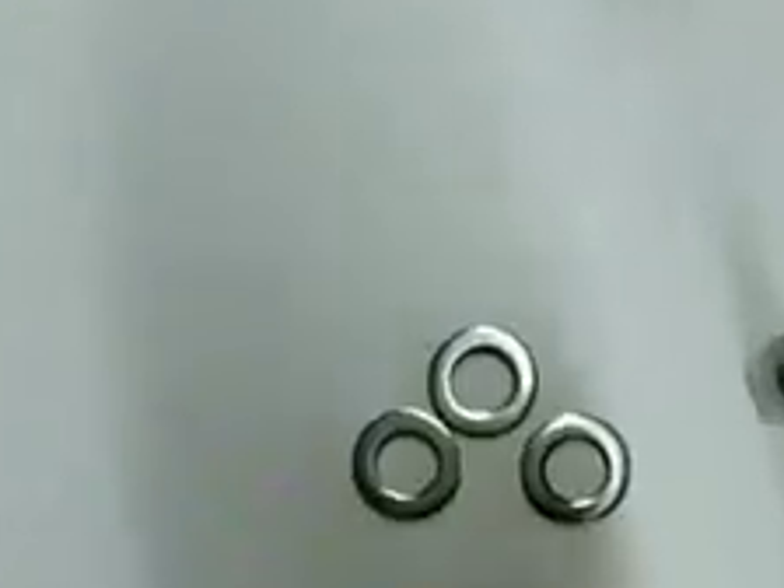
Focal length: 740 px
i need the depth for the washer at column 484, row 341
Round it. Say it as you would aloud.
Thirteen centimetres.
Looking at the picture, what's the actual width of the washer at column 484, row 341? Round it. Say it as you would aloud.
Two centimetres.
